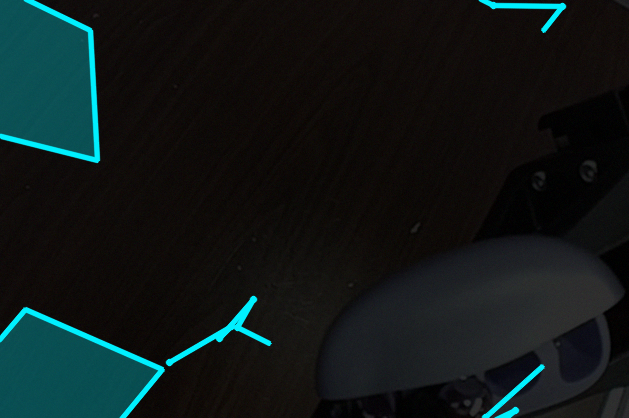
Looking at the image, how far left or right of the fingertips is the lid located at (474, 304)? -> 1.6 centimetres right
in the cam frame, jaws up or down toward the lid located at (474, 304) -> Up
